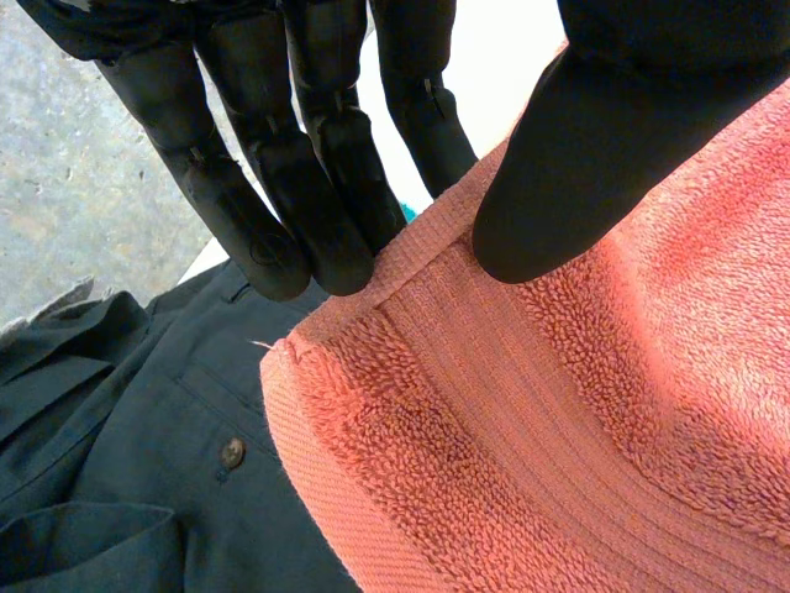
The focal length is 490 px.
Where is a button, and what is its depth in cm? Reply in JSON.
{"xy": [231, 456], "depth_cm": 24.0}
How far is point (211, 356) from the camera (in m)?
0.282
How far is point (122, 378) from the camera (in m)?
0.279
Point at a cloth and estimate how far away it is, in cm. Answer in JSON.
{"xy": [143, 482], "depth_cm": 23.9}
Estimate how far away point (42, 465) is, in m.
0.240
